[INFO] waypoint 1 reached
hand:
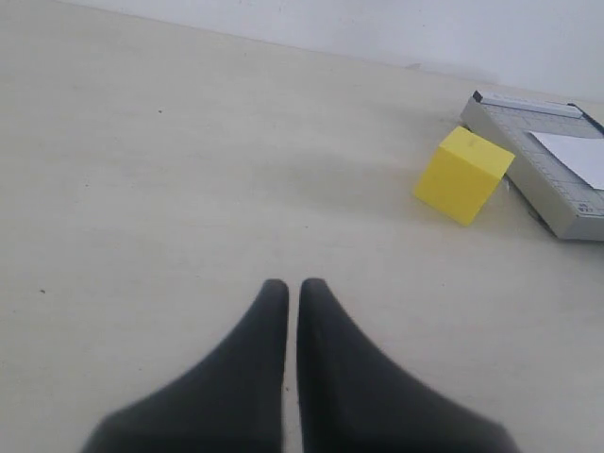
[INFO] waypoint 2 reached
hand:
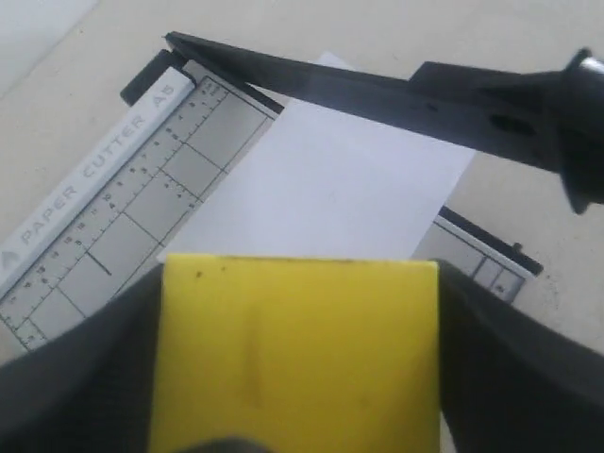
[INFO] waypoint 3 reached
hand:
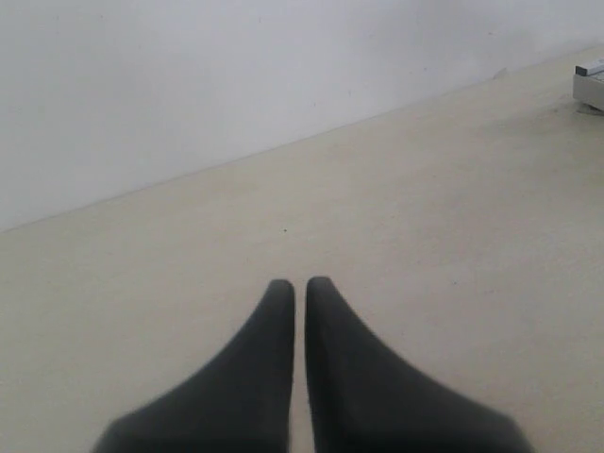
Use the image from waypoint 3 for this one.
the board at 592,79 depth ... 0.53 meters
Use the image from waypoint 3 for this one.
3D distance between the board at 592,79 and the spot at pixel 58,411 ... 0.61 meters
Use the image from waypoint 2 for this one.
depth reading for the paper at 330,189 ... 0.24 meters
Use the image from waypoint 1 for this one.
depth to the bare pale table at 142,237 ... 0.33 meters
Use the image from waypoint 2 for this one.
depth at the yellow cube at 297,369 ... 0.10 meters
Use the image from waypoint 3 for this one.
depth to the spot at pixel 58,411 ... 0.36 meters
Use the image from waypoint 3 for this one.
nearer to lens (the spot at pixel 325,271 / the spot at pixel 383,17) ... The spot at pixel 325,271
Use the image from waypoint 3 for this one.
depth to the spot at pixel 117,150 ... 0.65 meters
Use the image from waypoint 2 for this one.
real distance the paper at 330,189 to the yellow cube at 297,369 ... 0.15 meters
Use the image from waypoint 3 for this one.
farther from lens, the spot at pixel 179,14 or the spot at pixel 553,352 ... The spot at pixel 179,14
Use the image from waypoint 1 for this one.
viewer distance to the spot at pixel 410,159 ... 0.50 meters
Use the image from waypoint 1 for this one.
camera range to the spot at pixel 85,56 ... 0.51 meters
